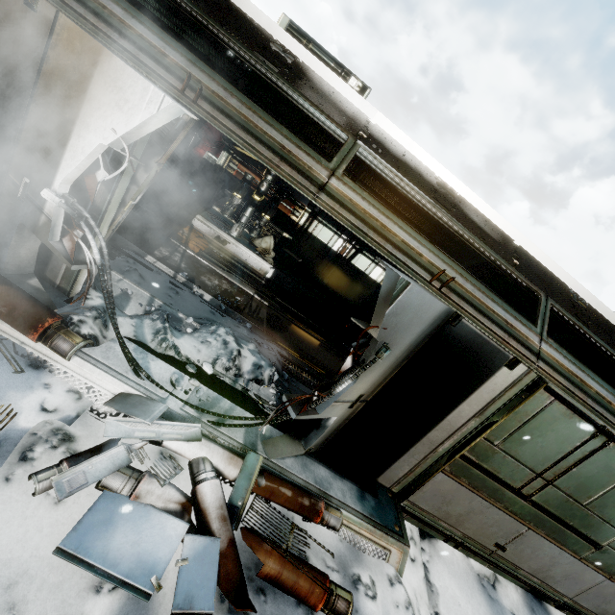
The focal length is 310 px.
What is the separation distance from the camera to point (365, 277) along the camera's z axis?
12039 mm

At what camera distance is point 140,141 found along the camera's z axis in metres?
3.23

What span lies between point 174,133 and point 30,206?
162 centimetres

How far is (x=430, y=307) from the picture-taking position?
10.4 ft

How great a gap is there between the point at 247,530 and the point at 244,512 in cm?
45

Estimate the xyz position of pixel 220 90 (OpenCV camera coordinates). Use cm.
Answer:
(-96, -240, 341)

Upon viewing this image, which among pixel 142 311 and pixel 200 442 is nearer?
pixel 200 442

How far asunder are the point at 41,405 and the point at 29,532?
1.07 m

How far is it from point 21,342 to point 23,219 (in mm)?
1263

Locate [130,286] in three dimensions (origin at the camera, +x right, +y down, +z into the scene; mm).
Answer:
(-2754, -321, 4777)

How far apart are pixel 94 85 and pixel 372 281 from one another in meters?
10.4

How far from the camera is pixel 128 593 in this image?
7.84ft

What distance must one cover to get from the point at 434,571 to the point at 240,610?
334 centimetres

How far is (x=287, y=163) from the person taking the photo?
3.46 m

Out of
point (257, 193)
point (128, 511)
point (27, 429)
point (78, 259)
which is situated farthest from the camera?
point (257, 193)

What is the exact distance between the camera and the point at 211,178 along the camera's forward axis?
11.1 metres

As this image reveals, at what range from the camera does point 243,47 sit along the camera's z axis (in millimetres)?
3729

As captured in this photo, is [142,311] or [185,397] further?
[142,311]

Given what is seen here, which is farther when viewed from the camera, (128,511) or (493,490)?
(493,490)

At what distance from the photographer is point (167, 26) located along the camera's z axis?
289 inches

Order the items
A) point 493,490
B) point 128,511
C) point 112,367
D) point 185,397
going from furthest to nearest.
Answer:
point 493,490
point 185,397
point 112,367
point 128,511

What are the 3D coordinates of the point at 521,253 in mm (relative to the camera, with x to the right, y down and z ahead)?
(4107, -1043, 5906)

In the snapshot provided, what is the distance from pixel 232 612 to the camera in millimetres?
2549
